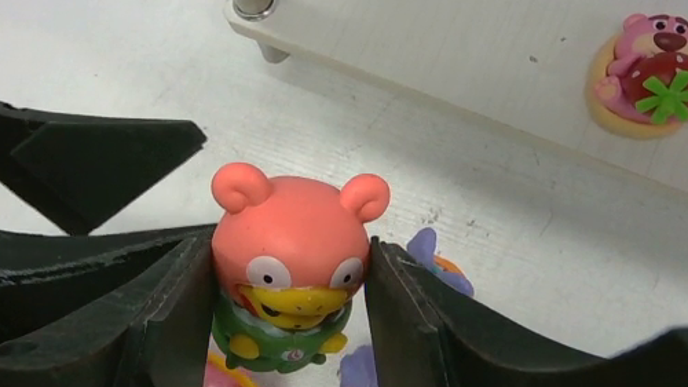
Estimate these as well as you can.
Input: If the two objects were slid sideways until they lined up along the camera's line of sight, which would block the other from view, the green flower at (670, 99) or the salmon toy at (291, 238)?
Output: the salmon toy
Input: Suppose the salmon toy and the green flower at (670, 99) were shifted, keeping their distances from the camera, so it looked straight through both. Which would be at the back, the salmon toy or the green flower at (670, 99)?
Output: the green flower
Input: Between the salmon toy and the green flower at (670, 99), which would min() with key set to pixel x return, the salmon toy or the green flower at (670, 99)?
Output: the salmon toy
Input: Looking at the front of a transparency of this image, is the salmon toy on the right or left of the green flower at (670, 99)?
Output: left
